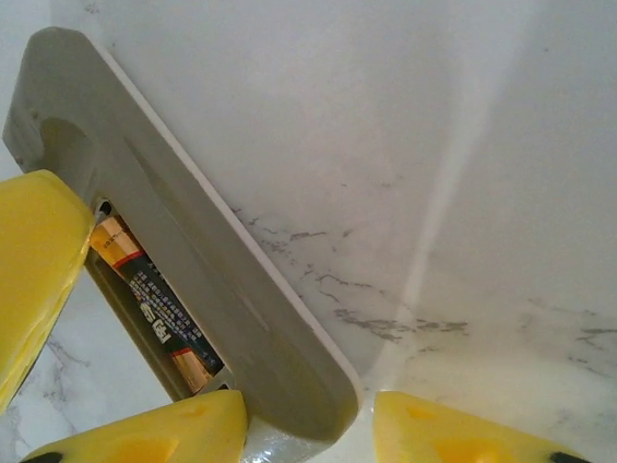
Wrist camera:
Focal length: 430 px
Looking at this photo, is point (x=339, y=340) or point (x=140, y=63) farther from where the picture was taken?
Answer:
point (x=140, y=63)
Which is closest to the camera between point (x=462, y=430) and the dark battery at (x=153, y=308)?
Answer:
point (x=462, y=430)
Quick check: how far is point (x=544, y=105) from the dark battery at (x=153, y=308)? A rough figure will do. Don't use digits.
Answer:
nine centimetres
